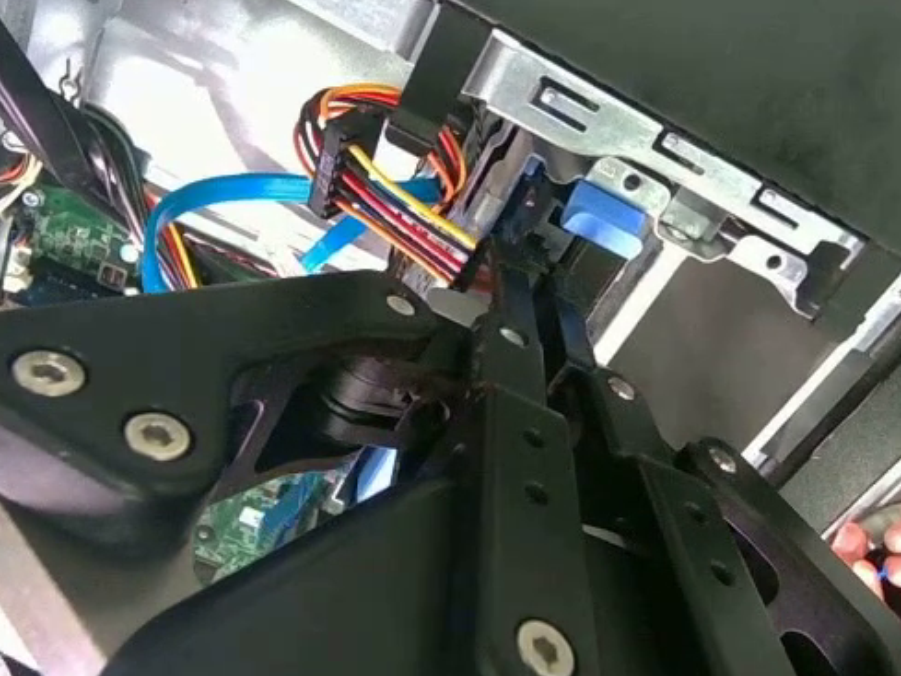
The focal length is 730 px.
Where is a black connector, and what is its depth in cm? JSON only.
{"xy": [358, 126], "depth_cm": 15.7}
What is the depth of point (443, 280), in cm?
16.4
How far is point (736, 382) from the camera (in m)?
0.202
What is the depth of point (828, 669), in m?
0.094
